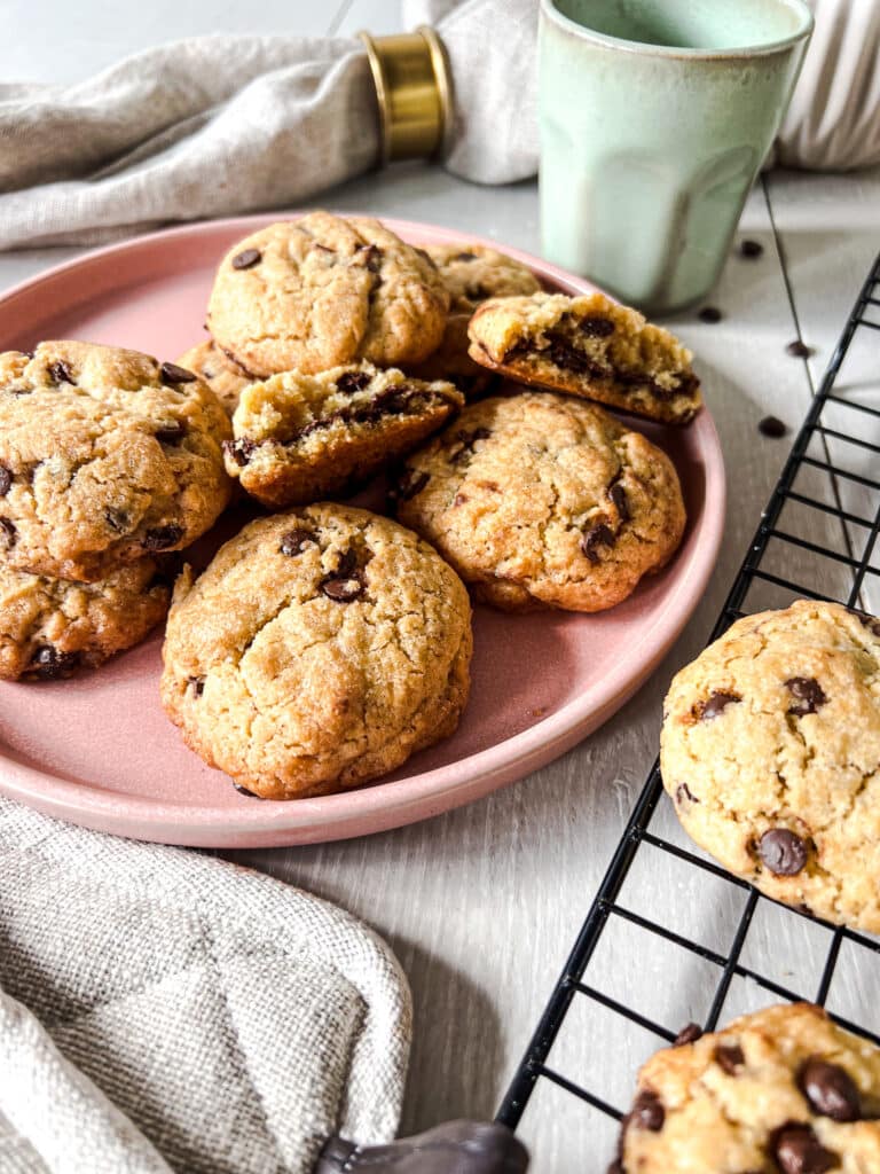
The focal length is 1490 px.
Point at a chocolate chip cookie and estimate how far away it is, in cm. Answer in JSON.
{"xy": [315, 652], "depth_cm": 36.4}
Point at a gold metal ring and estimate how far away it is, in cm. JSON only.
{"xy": [410, 93], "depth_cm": 56.1}
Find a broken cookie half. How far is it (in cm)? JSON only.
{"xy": [588, 352], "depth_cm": 40.7}
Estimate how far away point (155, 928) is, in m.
0.347
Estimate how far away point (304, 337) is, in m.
0.404
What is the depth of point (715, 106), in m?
0.432
